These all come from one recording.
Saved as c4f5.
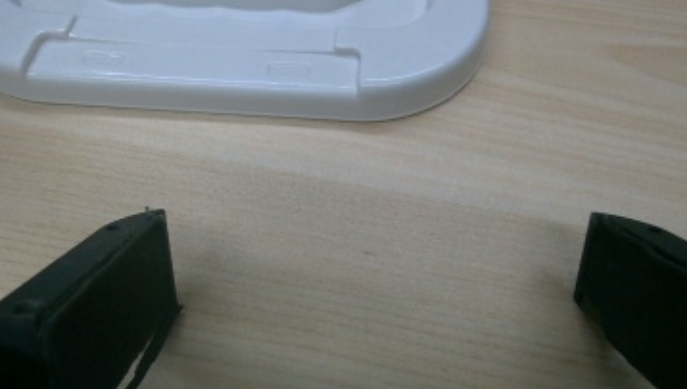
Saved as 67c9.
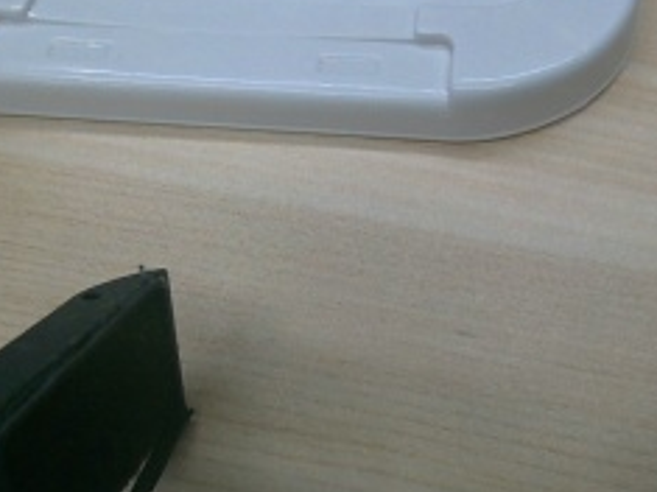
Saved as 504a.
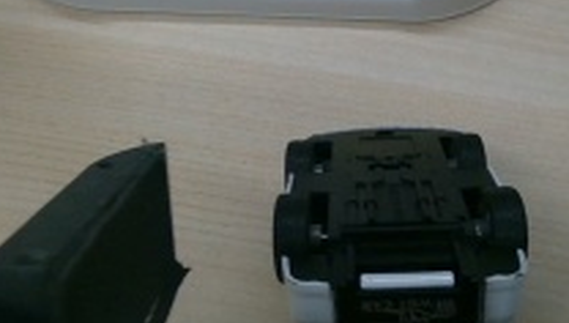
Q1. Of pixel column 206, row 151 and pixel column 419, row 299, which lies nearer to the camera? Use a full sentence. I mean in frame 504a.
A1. Checking pixel column 206, row 151 against pixel column 419, row 299, the one with less depth is pixel column 419, row 299.

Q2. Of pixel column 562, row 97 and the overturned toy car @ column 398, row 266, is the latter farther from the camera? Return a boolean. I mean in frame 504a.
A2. false

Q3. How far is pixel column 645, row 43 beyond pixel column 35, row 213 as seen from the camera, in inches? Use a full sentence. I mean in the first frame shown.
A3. Behind pixel column 35, row 213, at a greater camera distance, sits pixel column 645, row 43, by 1.2 inches.

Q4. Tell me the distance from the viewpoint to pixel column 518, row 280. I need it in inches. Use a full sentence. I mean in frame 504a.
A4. From where the picture was taken, pixel column 518, row 280 is about 3.0 inches away.

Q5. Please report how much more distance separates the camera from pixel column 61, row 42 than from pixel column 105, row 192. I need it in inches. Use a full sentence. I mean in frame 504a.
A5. The extra depth of pixel column 61, row 42 over pixel column 105, row 192 is 3.9 inches.

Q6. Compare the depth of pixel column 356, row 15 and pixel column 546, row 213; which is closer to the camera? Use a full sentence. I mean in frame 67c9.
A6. Of pixel column 356, row 15 and pixel column 546, row 213, the one in front from the camera's view is pixel column 546, row 213.

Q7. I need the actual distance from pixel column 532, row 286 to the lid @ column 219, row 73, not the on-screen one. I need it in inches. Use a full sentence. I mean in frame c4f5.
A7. As the crow flies, pixel column 532, row 286 to the lid @ column 219, row 73 is 3.9 inches.

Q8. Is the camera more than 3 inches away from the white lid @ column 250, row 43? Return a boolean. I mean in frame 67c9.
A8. true

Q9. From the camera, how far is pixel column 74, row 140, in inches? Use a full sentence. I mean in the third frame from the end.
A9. The camera sees pixel column 74, row 140 at a depth of 4.6 inches.

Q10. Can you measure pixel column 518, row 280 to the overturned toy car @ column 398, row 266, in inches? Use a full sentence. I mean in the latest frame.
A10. The overturned toy car @ column 398, row 266 lies at a distance from pixel column 518, row 280 of about 0.6 inches.

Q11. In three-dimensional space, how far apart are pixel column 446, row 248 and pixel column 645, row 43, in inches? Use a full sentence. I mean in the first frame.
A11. The actual distance between pixel column 446, row 248 and pixel column 645, row 43 is close to 4.0 inches.

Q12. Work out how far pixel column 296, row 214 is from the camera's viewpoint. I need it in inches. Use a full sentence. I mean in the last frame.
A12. Looking through the camera, pixel column 296, row 214 is about 3.4 inches away.

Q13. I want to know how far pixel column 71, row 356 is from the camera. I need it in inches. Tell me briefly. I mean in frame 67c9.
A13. The scene depth at pixel column 71, row 356 is 2.6 inches.

